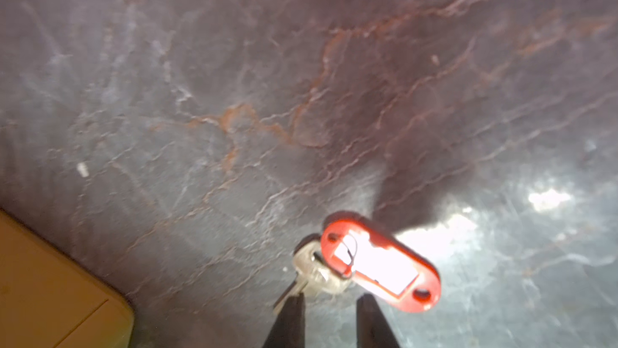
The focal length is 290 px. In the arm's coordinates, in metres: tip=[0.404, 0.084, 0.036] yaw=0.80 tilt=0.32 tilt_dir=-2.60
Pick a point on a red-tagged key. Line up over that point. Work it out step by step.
Red-tagged key: at (363, 253)
Where the gripper would land: (344, 266)
Gap right in the image ≈ 0.008 m
Gap up in the image ≈ 0.008 m
Image right, in the arm's axes = (cos(yaw), sin(yaw)) = (cos(0.80), sin(0.80)) = (0.697, 0.717)
Image up, in the arm's axes = (-sin(yaw), cos(yaw)) = (-0.717, 0.697)
Move = gap right * image right + gap up * image up = 0.008 * (0.697, 0.717) + 0.008 * (-0.717, 0.697) = (0.000, 0.011) m
Target = tip + move = (0.404, 0.084) + (0.000, 0.011) = (0.404, 0.095) m
Distance to move = sqrt(0.000^2 + 0.011^2) = 0.011 m
Already lined up (within 0.02 m)? 0.011 < 0.02, so yes
